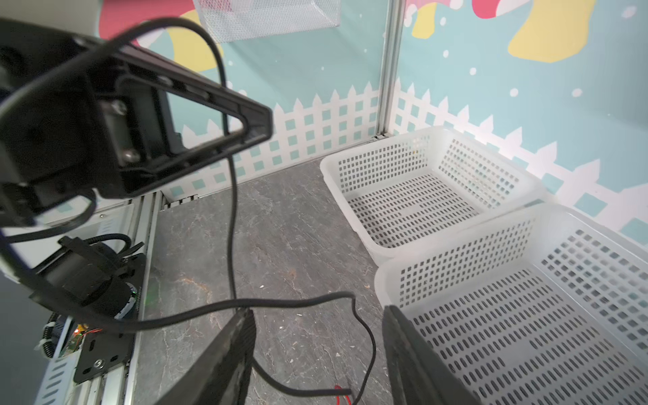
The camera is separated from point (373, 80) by 71.3 cm.
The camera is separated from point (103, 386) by 32.8 cm.
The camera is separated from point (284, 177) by 63.6 cm.
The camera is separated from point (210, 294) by 41.3 cm.
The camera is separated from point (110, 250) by 35.4 cm.
